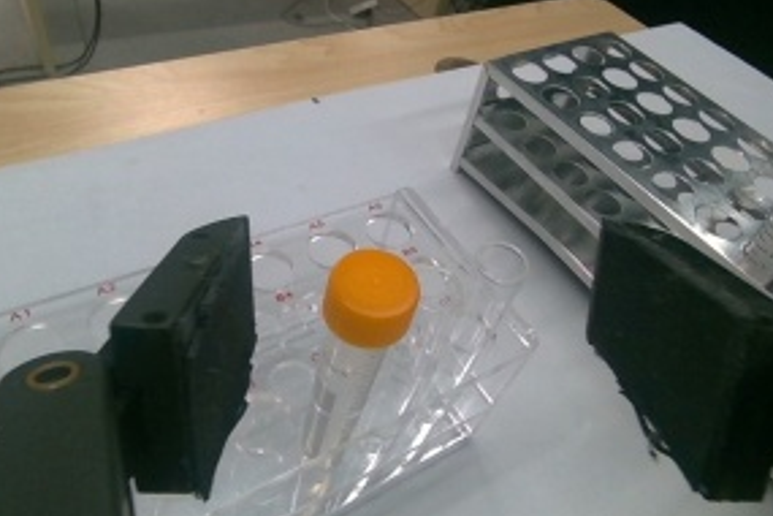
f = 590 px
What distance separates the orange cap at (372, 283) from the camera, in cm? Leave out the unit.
13.0
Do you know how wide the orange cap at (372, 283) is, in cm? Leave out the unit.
2.0
